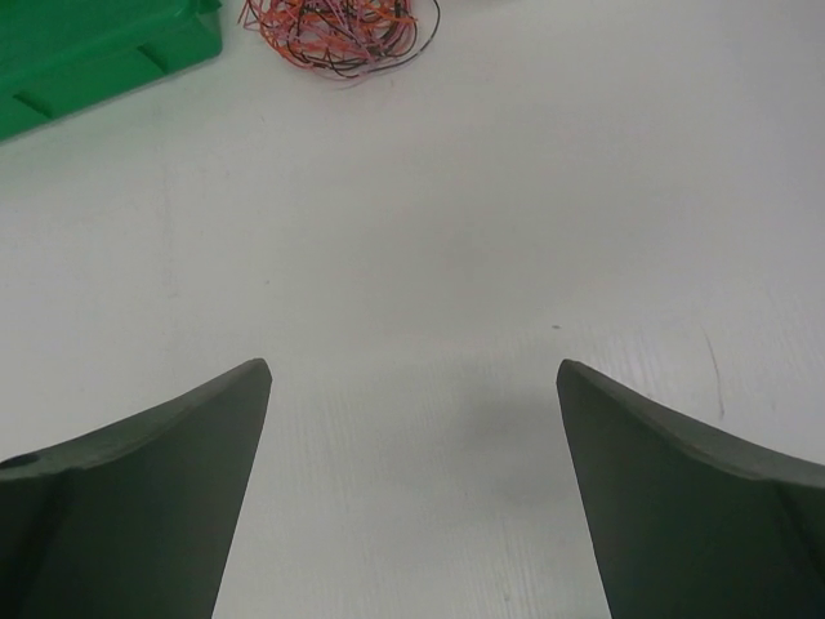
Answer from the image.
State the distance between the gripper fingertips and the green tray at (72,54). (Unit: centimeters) Something like 42.0cm.
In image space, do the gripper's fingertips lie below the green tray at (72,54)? Yes.
